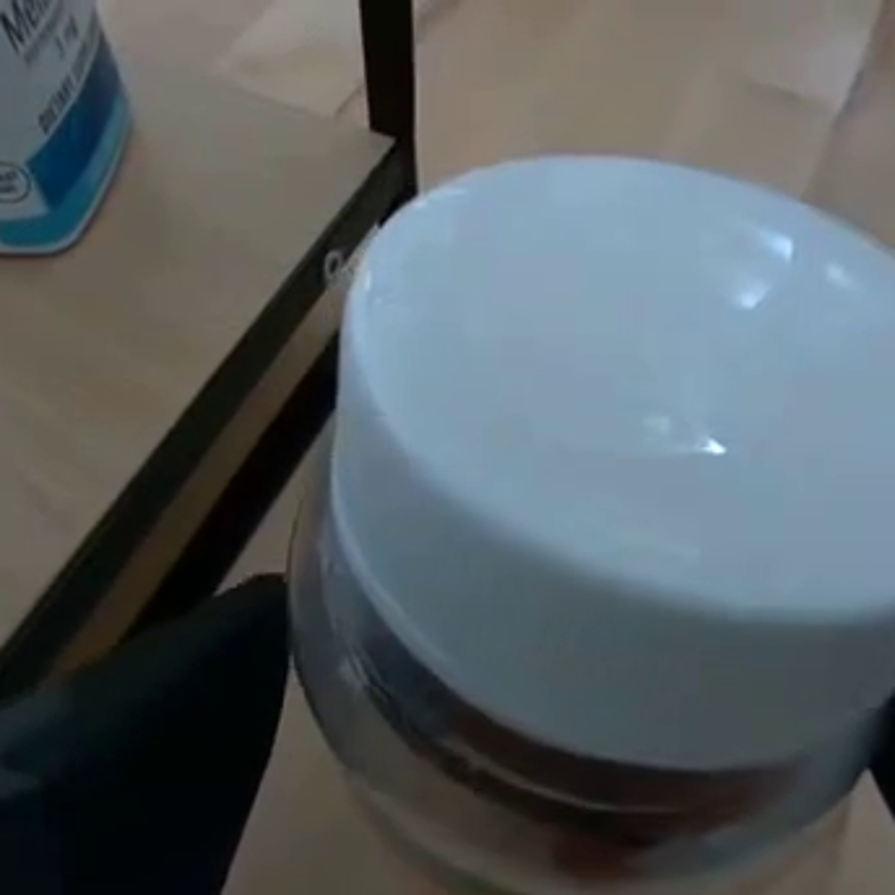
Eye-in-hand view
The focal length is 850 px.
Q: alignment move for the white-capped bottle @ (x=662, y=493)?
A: Just 0.1 cm right and 3.4 cm up.
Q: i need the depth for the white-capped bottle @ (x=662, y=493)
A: Approximately 5.8 cm.
